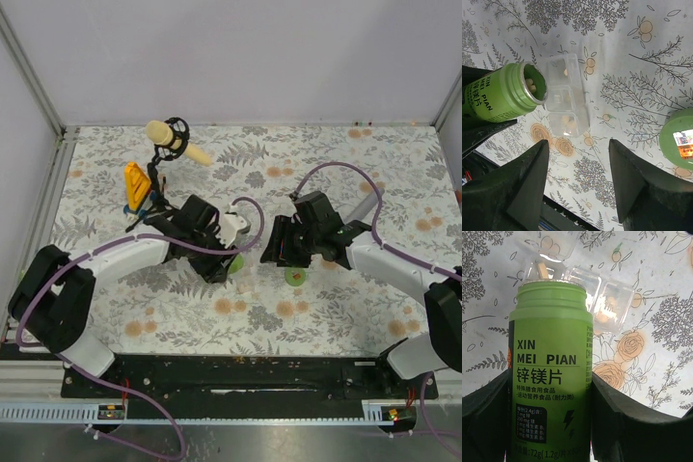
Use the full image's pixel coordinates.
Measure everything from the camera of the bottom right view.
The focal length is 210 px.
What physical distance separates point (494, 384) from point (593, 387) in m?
0.055

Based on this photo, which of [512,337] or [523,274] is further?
[523,274]

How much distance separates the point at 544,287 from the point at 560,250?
0.248 feet

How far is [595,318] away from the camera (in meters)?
0.187

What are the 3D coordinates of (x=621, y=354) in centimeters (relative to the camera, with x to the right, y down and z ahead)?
(4.1, 0.7, 20.6)

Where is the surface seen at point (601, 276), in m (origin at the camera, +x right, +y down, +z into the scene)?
(0.019, -0.059, 0.178)

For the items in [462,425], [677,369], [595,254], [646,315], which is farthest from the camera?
[677,369]

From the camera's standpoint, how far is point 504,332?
0.555ft

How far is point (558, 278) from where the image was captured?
0.168 meters

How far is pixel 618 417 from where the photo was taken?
0.076m

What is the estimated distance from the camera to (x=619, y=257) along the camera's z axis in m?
0.177

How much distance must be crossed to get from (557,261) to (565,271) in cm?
1.0

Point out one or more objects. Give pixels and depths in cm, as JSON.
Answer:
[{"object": "end containers", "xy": [610, 303], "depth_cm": 18.7}, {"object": "green bottle", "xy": [551, 350], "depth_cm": 9.8}]

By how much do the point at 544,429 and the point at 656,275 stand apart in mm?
163

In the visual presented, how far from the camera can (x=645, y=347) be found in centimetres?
21.1

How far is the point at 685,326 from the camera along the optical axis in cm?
21.6

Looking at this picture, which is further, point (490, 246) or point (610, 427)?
point (490, 246)

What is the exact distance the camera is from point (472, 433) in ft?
0.220
